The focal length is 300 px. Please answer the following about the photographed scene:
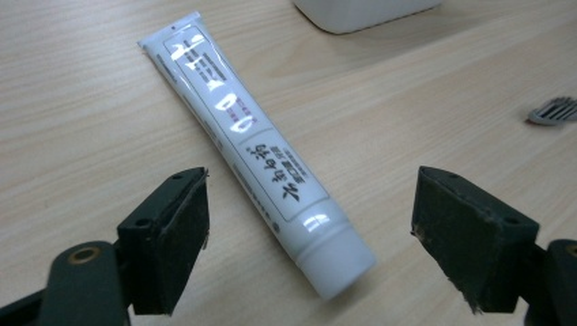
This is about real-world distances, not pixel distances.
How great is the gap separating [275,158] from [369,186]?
0.196ft

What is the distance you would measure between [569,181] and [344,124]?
5.54 inches

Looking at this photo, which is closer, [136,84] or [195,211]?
[195,211]

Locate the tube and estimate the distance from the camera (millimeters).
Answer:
[255,148], 135 millimeters

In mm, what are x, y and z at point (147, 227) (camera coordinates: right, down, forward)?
(-30, 14, 62)

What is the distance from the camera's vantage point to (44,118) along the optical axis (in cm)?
16.2

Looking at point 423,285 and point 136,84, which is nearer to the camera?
point 423,285

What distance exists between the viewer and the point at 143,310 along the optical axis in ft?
0.221

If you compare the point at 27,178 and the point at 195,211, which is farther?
the point at 27,178

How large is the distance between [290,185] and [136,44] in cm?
16.0

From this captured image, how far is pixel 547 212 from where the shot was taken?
0.165 metres

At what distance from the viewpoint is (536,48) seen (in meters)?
0.256

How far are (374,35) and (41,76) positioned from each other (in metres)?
0.233

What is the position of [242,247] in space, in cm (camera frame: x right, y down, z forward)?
(-2.1, 3.9, 13.6)

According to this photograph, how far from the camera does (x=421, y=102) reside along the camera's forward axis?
7.93 inches

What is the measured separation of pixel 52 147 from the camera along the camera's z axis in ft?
0.501

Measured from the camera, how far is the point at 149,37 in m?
0.196

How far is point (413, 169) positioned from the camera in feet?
0.560
